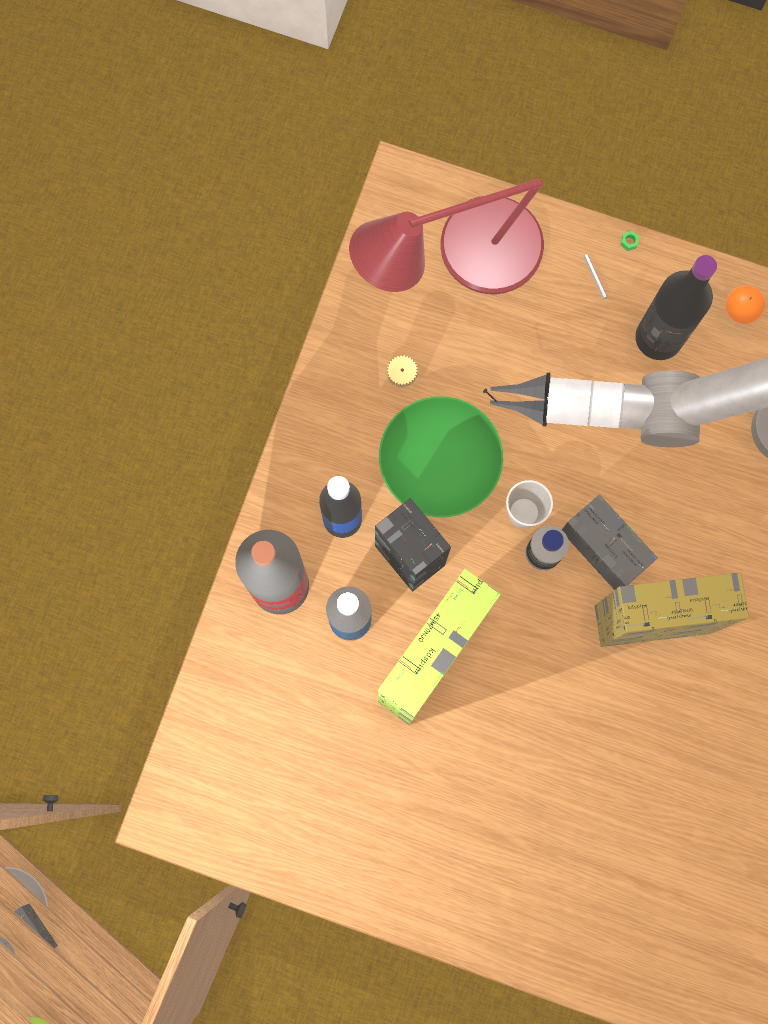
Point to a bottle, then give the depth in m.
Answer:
[547, 548], 1.907 m

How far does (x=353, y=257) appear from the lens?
1.930 meters

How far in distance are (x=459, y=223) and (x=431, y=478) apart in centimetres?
41.5

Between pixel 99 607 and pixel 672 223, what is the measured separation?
5.109 ft

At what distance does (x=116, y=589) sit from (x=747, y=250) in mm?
1616

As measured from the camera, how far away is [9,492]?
2914 millimetres

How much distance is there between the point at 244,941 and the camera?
8.971 ft

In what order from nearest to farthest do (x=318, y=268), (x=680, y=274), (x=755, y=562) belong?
(x=680, y=274) → (x=755, y=562) → (x=318, y=268)

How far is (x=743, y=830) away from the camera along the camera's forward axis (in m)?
1.942

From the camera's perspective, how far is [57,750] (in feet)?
9.209

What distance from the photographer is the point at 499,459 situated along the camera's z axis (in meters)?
2.003

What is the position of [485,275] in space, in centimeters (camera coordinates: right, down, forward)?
(16.0, -37.3, 208.7)

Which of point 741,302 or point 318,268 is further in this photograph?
point 318,268

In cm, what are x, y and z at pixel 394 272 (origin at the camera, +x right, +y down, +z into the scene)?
(1.5, -34.6, 191.5)

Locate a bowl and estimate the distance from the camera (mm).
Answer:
(441, 456), 2044 mm

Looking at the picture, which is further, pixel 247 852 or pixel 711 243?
pixel 711 243

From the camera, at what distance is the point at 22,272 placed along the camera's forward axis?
301.3cm

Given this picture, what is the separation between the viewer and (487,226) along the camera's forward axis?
2103 millimetres

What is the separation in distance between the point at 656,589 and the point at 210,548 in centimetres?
132.7
